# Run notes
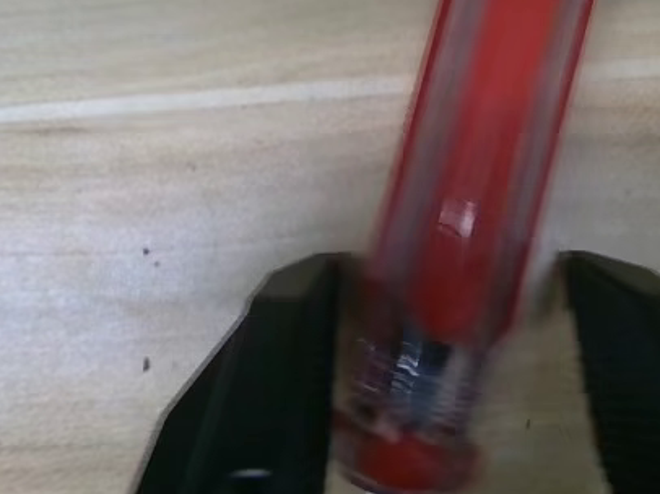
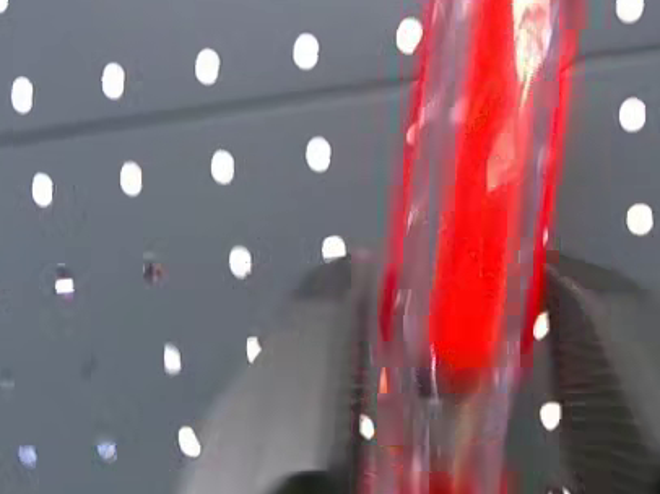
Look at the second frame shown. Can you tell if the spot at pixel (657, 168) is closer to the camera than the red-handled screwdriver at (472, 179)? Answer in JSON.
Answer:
{"estimate": false}
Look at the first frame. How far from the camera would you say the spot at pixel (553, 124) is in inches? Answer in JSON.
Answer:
{"estimate_in": 3.6}
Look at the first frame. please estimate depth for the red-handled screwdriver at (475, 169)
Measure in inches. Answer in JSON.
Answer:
{"estimate_in": 3.6}
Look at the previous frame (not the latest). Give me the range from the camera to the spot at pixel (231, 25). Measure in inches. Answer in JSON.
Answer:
{"estimate_in": 4.5}
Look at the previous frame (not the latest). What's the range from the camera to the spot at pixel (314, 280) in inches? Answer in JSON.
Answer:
{"estimate_in": 3.6}
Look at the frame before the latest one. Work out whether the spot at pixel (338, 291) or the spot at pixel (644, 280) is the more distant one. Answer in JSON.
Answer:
{"estimate": "spot at pixel (338, 291)"}
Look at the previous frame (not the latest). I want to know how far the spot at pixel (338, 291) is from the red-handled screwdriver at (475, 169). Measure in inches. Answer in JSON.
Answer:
{"estimate_in": 1.2}
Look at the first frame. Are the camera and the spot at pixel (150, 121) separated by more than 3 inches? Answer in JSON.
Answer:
{"estimate": true}
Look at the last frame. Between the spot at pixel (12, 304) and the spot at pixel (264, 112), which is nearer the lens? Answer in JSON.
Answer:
{"estimate": "spot at pixel (264, 112)"}
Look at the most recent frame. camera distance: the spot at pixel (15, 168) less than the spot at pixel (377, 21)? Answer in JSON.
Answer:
{"estimate": false}
